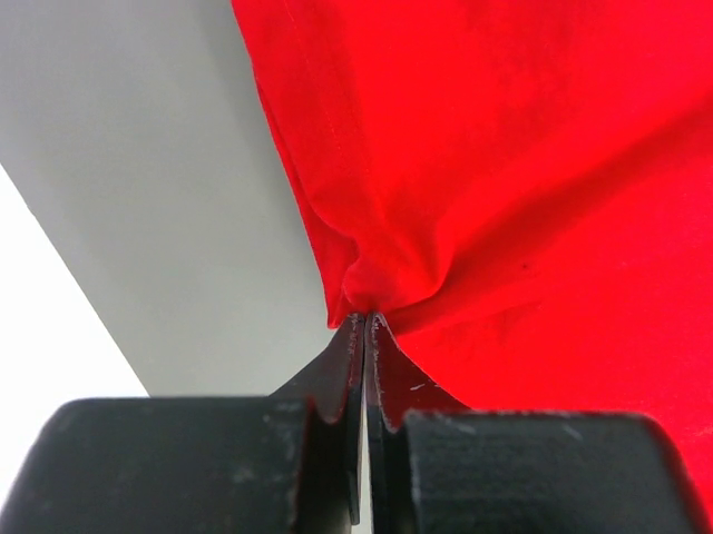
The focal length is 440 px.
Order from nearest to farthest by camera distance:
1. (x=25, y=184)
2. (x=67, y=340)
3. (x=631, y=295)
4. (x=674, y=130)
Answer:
(x=674, y=130), (x=631, y=295), (x=25, y=184), (x=67, y=340)

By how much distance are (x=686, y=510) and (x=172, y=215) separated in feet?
0.66

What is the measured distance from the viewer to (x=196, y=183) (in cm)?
18.2

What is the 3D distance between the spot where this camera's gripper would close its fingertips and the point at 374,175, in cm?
5.2

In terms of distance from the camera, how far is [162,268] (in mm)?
211

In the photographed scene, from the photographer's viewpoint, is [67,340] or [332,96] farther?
[67,340]

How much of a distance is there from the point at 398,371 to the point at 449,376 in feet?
0.29

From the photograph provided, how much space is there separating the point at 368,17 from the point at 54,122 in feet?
0.49

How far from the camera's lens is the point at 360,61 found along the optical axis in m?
0.14

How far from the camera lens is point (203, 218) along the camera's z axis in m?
0.19

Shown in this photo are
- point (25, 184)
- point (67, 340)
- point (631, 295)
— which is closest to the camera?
point (631, 295)

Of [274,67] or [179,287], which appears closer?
[274,67]

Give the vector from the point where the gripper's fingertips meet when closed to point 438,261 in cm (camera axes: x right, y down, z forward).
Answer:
(2.6, -2.1, 0.6)

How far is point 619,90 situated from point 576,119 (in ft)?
0.04

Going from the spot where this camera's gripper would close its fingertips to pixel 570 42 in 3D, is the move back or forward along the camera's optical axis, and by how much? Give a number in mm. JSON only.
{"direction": "back", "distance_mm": 22}

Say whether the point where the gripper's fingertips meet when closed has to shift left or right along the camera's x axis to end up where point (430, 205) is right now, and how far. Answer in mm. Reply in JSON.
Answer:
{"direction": "right", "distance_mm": 23}

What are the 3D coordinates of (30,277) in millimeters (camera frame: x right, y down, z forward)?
(-193, 6, 250)

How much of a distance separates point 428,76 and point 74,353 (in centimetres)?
27.0

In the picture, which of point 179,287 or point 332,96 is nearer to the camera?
point 332,96

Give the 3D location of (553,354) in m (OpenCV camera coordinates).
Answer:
(0.074, 0.034, 0.168)

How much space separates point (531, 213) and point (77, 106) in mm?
189

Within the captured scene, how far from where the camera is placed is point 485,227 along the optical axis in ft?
0.50

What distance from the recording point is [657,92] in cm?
12.7

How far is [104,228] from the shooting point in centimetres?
21.1

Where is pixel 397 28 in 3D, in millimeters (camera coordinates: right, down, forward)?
(11, -75, 135)

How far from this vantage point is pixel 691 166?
13.2 centimetres

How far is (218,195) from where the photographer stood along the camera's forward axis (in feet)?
0.60
